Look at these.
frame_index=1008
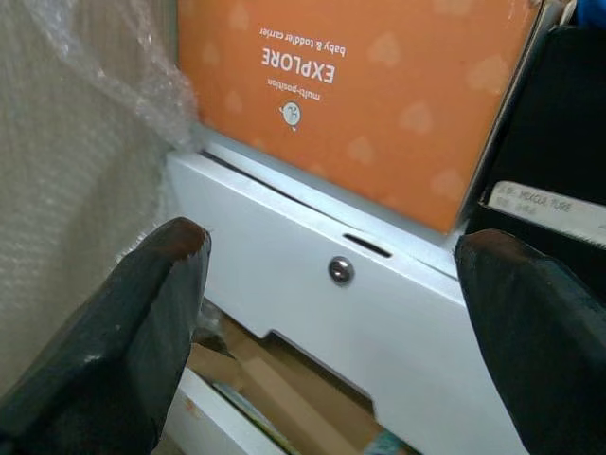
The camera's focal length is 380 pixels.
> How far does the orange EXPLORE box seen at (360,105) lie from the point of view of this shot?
It's about 249 mm away.
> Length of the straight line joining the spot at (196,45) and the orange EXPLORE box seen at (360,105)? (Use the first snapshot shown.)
The distance is about 162 mm.
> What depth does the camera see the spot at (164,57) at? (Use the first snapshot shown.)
282 mm, roughly.
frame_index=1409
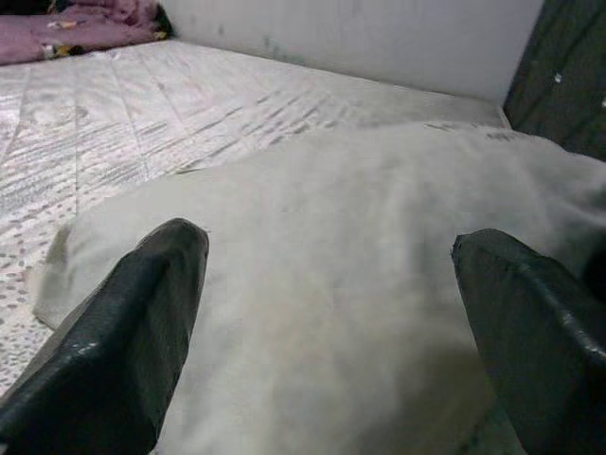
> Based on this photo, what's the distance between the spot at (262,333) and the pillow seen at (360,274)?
Estimated: 65 mm.
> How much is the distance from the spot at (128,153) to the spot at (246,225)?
About 508 mm.
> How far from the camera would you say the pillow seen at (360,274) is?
Roughly 217 mm from the viewpoint.
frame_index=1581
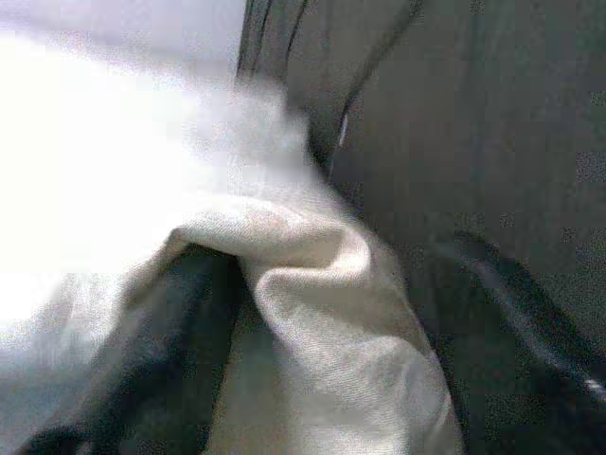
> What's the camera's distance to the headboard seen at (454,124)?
Its depth is about 227 mm.
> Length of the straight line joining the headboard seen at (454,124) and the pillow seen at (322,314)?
That's roughly 189 mm.
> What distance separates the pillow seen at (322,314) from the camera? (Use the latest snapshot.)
The camera is 77 mm from the pillow seen at (322,314).
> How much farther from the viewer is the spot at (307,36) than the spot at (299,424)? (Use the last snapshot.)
It's 410 mm farther away.
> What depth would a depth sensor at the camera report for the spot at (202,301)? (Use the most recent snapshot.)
I'd say 67 mm.
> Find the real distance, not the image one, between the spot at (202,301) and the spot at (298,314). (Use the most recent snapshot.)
Looks like 20 mm.
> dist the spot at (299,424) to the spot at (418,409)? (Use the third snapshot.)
About 25 mm, straight-line.
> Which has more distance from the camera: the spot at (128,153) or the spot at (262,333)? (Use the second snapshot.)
The spot at (128,153) is further away.
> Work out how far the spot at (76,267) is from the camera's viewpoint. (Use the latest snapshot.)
I'd say 77 mm.
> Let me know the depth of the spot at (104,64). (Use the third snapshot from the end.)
The camera is 265 mm from the spot at (104,64).
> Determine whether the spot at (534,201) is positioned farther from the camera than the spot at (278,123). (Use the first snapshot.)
No
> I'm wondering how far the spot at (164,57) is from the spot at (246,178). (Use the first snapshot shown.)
Just about 111 mm.
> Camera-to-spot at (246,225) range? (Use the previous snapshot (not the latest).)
It's about 250 mm away.
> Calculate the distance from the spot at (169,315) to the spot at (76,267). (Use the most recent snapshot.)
About 28 mm, straight-line.
